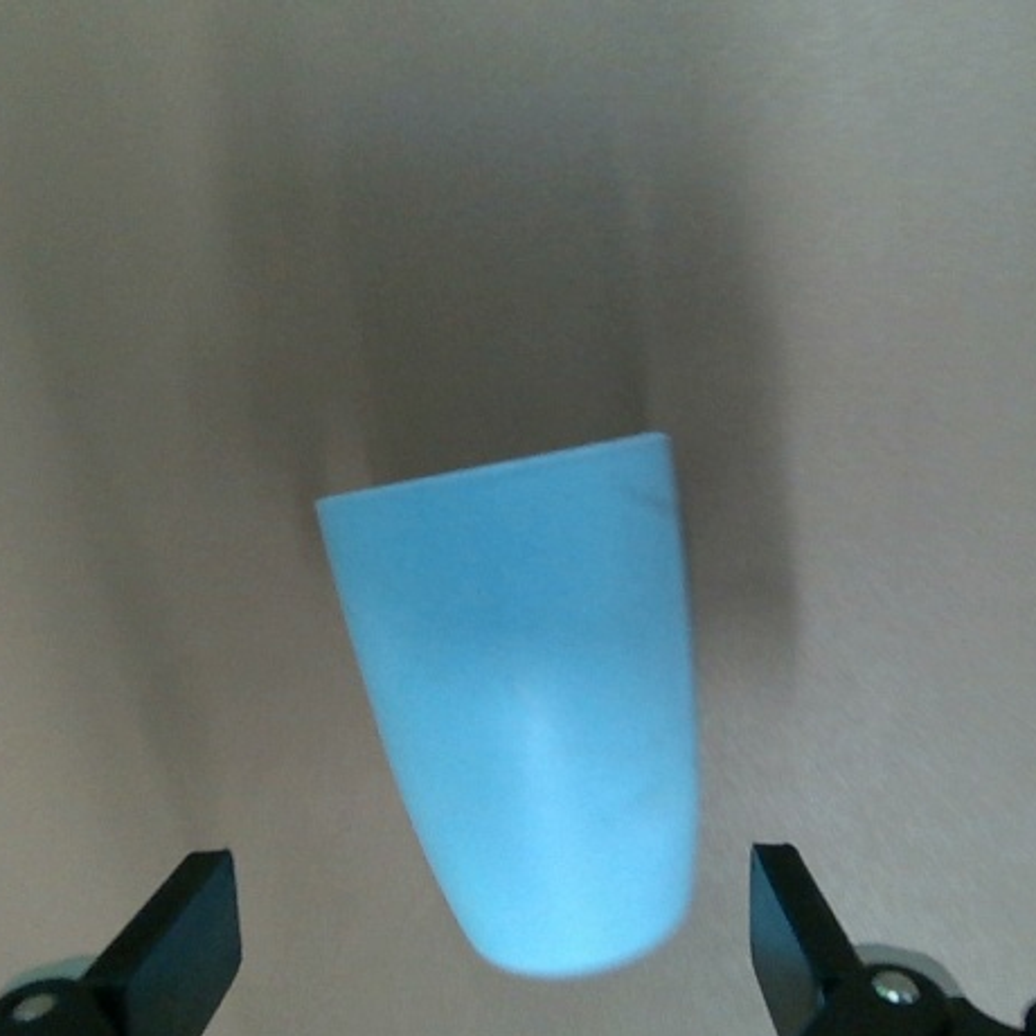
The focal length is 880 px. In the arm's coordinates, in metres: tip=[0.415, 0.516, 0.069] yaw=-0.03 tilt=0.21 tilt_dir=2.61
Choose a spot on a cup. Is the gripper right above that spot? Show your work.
Cup: pixel (528, 701)
Where the gripper would land: (506, 843)
Offset right in the picture ≈ 0.006 m
Offset up in the picture ≈ 0.030 m
Picture right, in the arm's axes = (cos(yaw), sin(yaw)) = (cos(-0.03), sin(-0.03)) = (1.000, -0.030)
Picture up, in the arm's axes = (-sin(yaw), cos(yaw)) = (0.030, 1.000)
Move = offset right × picture right + offset up × picture up = 0.006 × (1.000, -0.030) + 0.030 × (0.030, 1.000) = (0.007, 0.030) m
New position = tip + move = (0.415, 0.516) + (0.007, 0.030) = (0.422, 0.546) m
Distance to move = √(0.007² + 0.030²) = 0.031 m
Lined up (within 0.02 m)? 0.031 ≥ 0.02, so no
